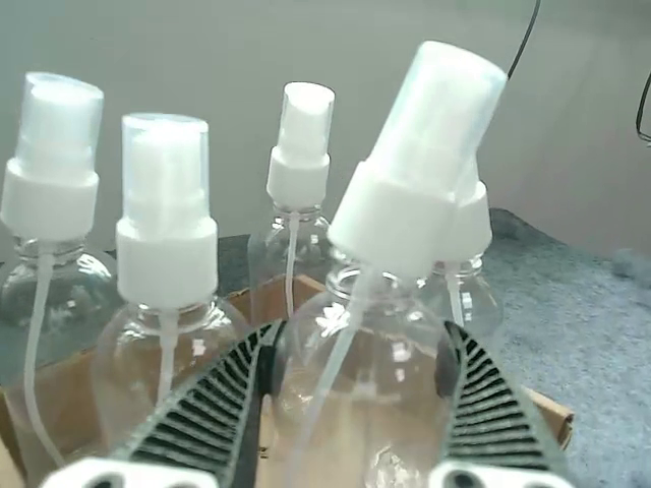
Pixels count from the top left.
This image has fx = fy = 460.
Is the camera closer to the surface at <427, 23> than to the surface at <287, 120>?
No

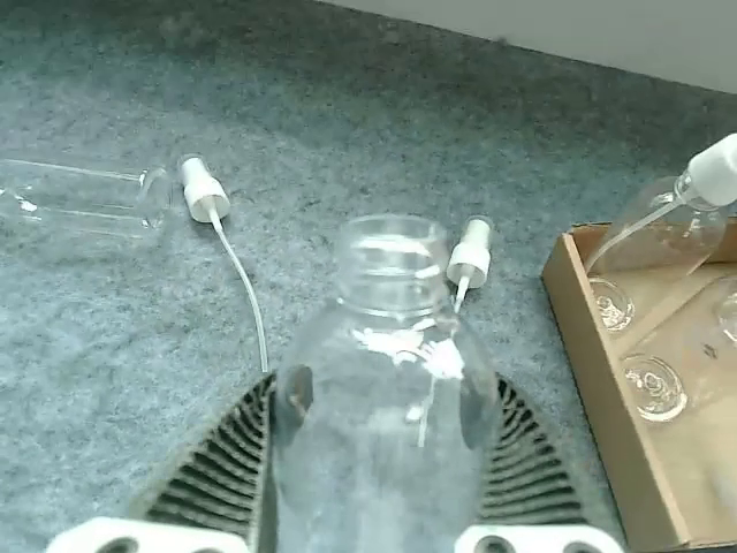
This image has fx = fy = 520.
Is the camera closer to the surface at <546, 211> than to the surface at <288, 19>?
Yes

